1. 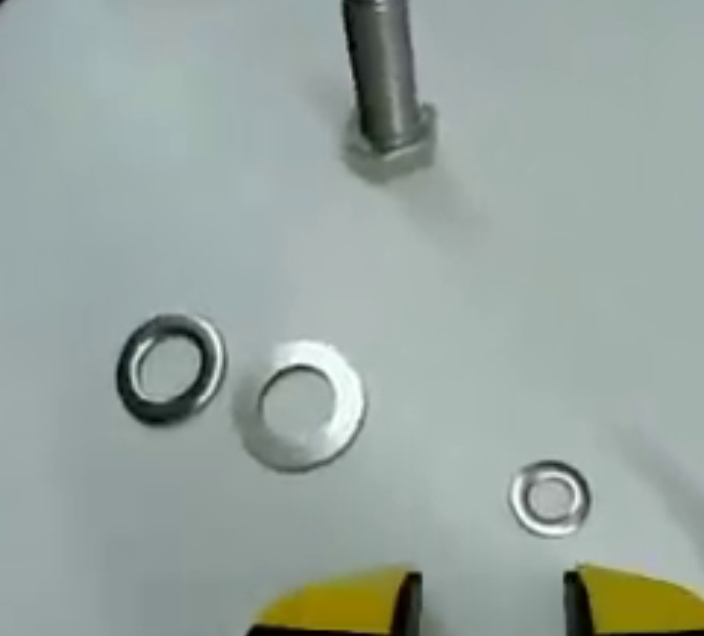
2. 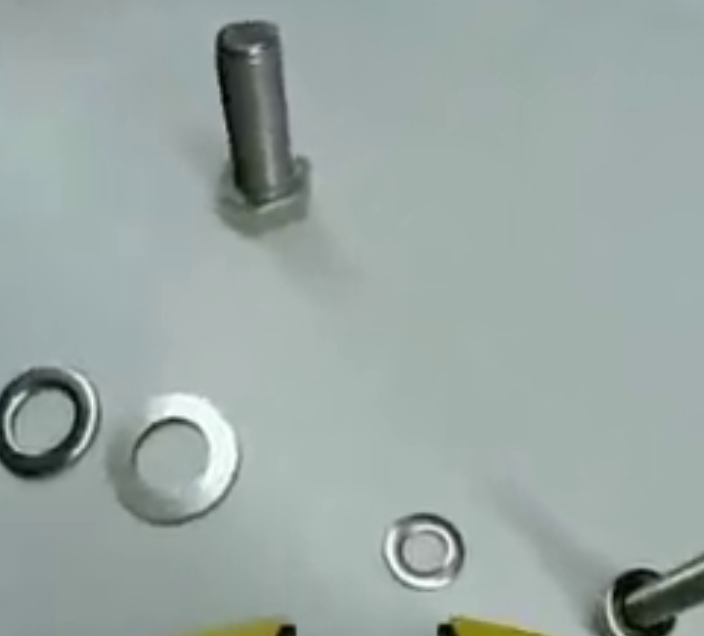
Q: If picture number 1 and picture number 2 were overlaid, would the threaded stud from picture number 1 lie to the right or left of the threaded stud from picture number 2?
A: Right
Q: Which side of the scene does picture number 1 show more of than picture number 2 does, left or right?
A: Left
